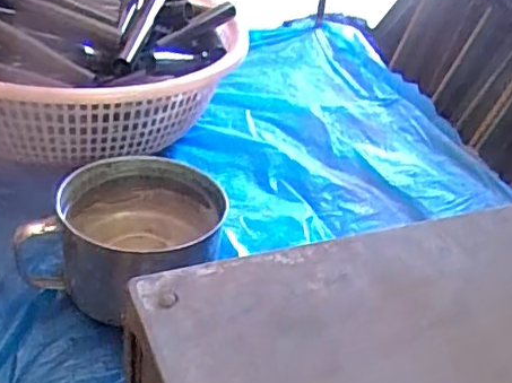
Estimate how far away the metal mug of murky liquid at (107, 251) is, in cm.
55.3
